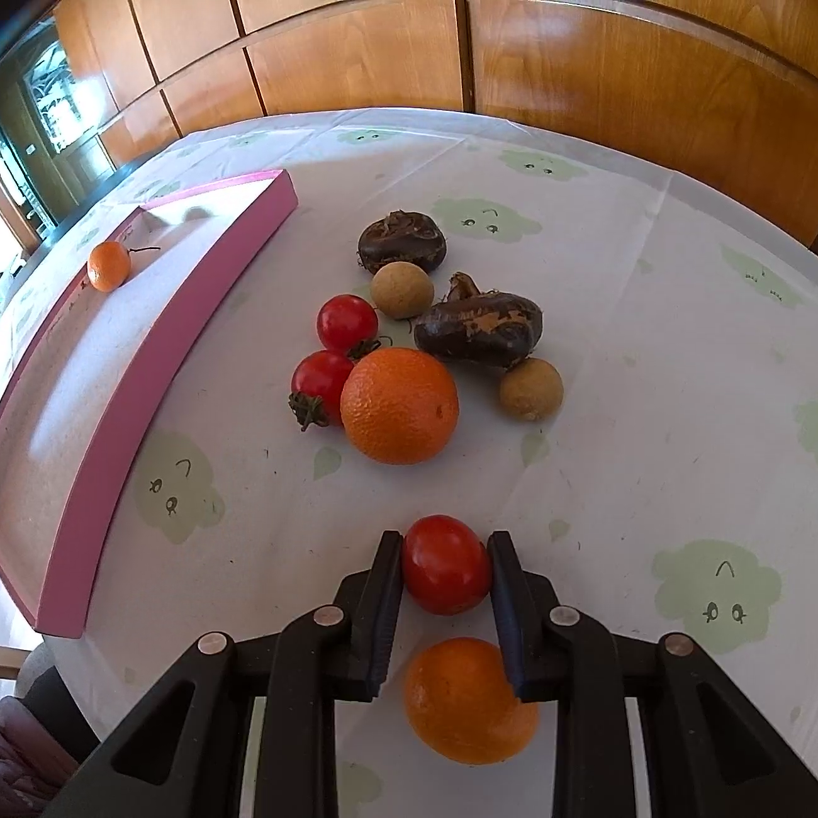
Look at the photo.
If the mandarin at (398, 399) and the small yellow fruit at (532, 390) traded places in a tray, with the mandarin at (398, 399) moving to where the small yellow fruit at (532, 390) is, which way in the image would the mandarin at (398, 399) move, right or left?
Right.
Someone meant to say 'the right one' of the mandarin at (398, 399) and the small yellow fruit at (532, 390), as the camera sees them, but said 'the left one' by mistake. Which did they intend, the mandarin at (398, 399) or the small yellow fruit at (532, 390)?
The small yellow fruit.
